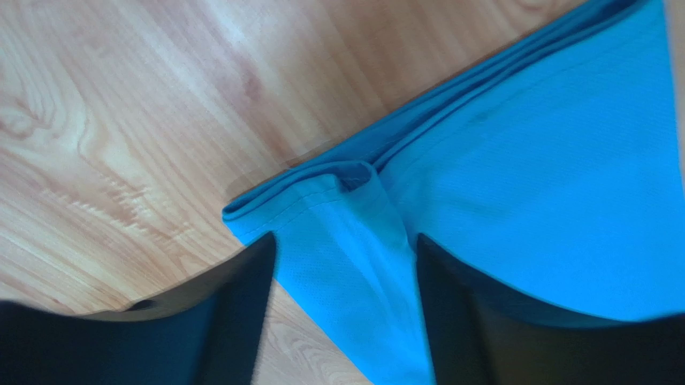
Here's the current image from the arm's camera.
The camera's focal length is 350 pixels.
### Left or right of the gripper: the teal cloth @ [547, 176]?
right

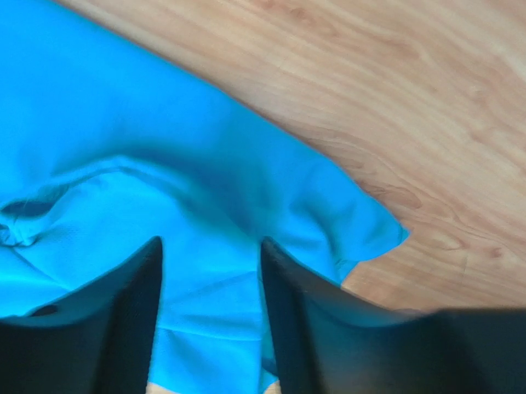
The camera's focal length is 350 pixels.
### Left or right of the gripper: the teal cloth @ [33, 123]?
left

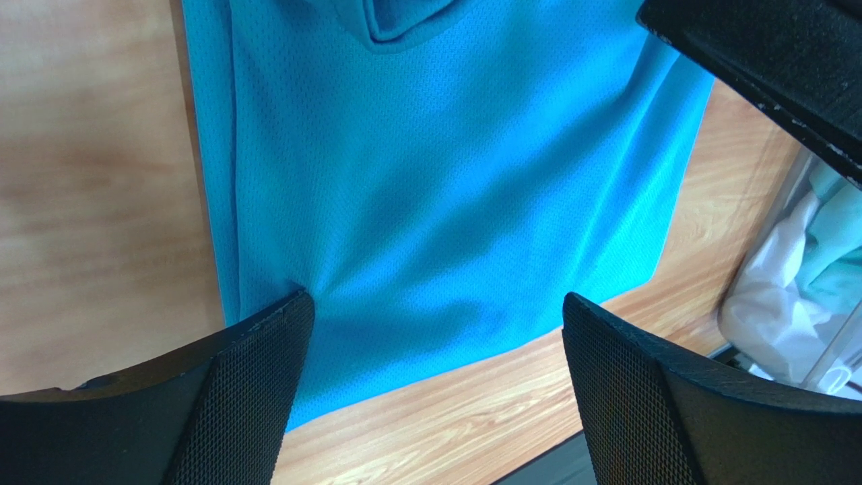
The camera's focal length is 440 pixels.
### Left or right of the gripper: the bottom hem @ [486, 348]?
right

